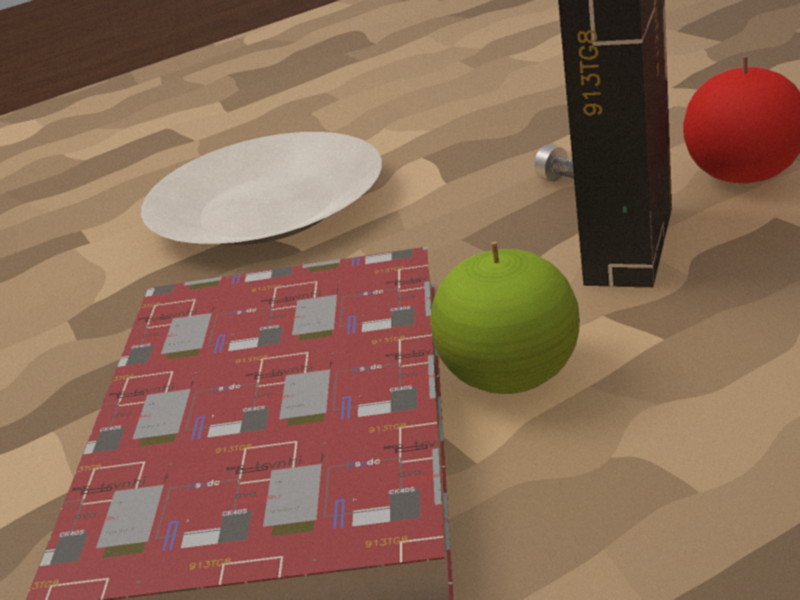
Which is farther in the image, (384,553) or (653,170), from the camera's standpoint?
(653,170)

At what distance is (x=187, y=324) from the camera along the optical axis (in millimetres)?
560

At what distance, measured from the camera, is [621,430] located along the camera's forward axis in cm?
46.9

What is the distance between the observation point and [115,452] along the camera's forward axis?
0.474 m

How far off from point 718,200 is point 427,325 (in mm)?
222

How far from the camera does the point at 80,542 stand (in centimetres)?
42.6

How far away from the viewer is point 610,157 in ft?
1.733

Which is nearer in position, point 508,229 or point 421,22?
point 508,229

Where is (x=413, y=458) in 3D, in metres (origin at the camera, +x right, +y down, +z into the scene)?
(0.006, 0.066, 0.436)

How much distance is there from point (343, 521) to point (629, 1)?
268 mm

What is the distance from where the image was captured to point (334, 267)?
23.09 inches

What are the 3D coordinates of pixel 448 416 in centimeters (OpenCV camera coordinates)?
(2.3, 5.5, 49.8)

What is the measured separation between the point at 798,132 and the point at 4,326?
19.29 inches

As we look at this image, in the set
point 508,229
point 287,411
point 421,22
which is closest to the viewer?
point 287,411

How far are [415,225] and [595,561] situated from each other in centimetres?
31.0

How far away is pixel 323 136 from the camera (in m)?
0.772

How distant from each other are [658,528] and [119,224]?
0.471m

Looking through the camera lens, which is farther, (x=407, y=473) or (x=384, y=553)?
(x=407, y=473)

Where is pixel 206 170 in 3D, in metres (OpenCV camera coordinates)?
(-0.141, -0.095, 0.766)

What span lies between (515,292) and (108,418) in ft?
0.660

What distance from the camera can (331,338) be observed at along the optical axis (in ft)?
1.722

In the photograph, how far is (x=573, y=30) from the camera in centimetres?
49.9

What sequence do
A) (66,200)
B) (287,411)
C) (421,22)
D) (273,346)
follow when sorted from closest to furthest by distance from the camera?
(287,411), (273,346), (66,200), (421,22)
